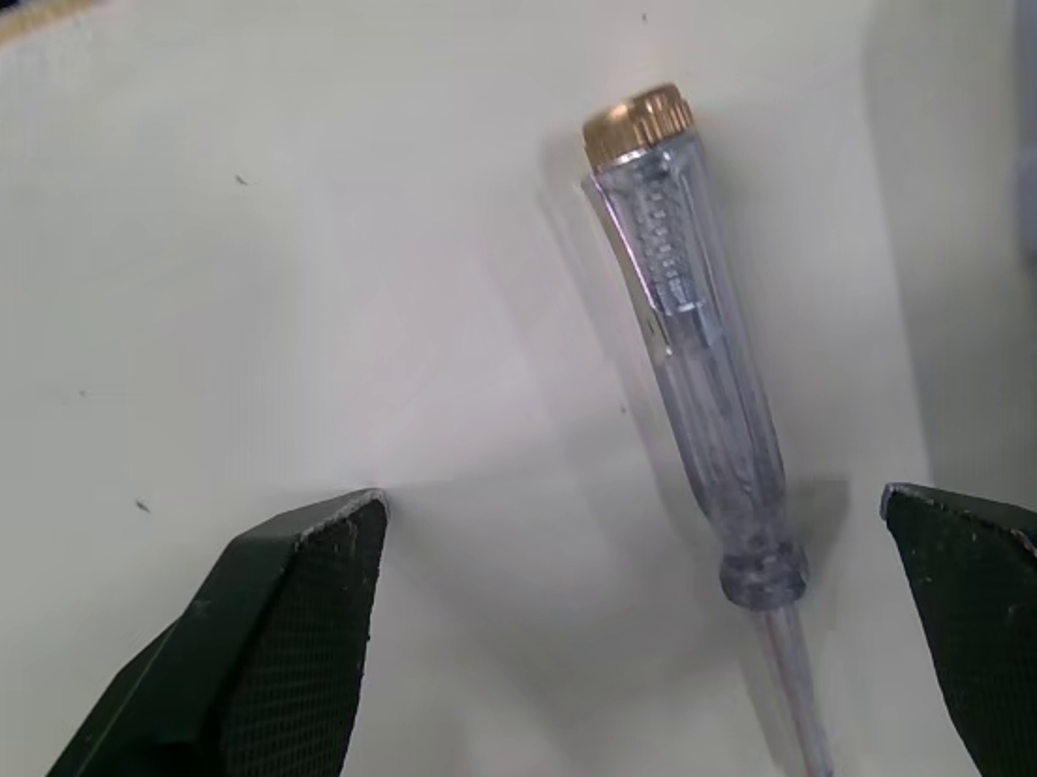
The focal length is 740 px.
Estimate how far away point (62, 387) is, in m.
0.093
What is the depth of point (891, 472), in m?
0.100
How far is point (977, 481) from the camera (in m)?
0.101
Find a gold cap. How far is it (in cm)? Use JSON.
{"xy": [654, 117], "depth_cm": 8.0}
